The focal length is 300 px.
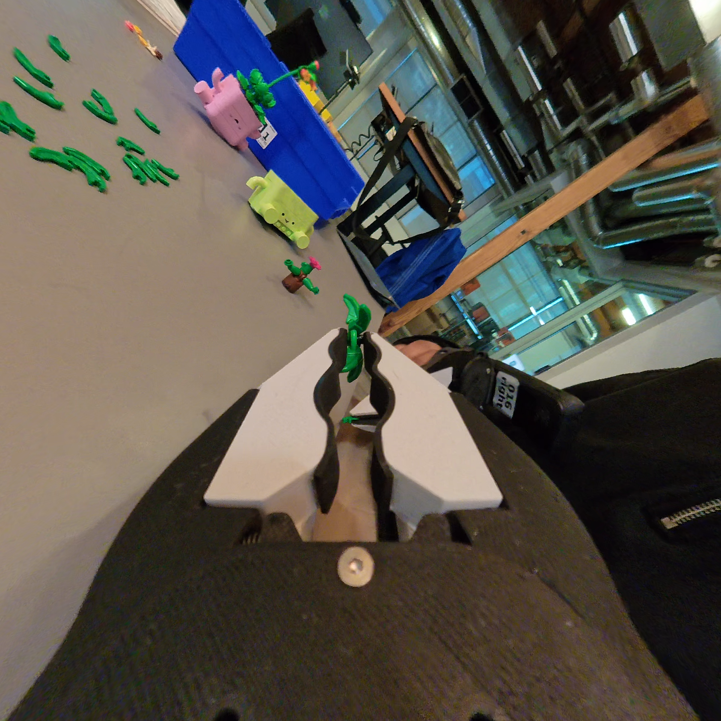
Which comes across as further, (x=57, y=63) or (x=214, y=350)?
(x=57, y=63)

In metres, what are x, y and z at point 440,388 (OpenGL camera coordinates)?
(0.025, -0.009, -0.096)

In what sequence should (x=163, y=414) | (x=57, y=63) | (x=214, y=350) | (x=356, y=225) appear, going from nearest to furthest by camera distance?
(x=163, y=414), (x=214, y=350), (x=57, y=63), (x=356, y=225)

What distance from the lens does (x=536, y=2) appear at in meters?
3.282

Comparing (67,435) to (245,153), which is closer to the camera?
(67,435)

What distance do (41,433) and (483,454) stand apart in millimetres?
126

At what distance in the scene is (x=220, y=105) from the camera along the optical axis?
0.340m

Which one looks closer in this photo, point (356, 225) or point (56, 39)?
point (56, 39)

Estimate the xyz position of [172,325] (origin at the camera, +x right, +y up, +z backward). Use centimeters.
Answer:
(-9.5, 1.8, -15.3)

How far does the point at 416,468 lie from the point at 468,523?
15 millimetres

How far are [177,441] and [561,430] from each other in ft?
0.846

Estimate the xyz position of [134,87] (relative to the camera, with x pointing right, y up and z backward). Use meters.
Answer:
(-0.193, 0.233, -0.258)

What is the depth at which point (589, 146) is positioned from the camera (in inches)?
125.38

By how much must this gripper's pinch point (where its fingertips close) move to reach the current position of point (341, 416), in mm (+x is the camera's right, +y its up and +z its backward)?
(-15, -59, -87)

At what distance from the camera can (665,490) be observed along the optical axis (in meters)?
0.219

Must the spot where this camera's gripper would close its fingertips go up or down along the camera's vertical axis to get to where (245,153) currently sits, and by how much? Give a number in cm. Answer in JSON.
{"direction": "up", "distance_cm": 26.9}

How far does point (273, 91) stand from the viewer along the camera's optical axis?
40.5 centimetres

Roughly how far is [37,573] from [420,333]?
465.0 cm

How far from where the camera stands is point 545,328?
3.671 m

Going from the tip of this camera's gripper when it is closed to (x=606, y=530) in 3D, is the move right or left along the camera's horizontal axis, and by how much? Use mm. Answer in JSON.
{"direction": "right", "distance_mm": 178}

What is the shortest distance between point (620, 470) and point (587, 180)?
3.065m

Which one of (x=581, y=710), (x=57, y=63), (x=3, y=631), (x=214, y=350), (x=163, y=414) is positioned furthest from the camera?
(x=57, y=63)

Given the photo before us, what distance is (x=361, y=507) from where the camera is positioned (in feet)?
0.668

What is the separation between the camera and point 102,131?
190 millimetres

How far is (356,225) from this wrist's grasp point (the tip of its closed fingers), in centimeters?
170.5

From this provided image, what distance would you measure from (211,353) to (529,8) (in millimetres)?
5326

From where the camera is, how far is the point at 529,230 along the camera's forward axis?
8.370 ft
